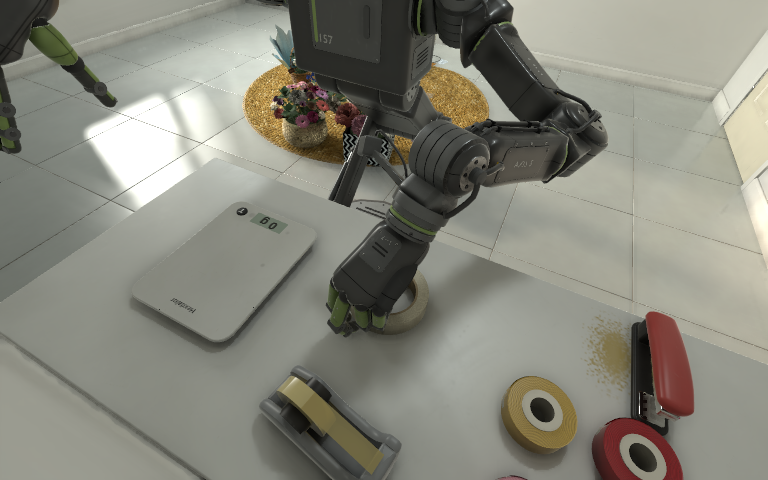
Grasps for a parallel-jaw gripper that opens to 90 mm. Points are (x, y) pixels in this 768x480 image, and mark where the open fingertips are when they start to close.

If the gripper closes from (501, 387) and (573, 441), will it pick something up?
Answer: Yes

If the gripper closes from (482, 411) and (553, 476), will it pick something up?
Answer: No

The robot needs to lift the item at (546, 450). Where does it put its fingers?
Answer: [[505, 382], [568, 454]]

